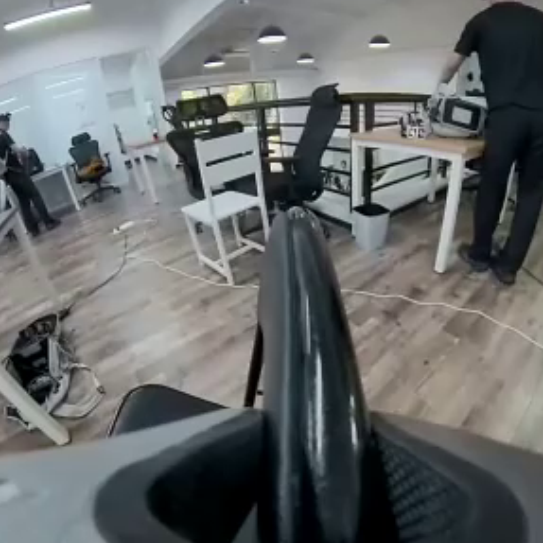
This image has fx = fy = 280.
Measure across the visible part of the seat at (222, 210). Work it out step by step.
Physical size ≈ 51.2 cm
Edge pixels: (184, 215), (265, 205)
Size in pixels = sqrt((265 - 184)^2 + (215 - 205)^2) = 82 px
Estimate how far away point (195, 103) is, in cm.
162.6
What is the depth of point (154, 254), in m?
2.160
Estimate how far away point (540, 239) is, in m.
1.978
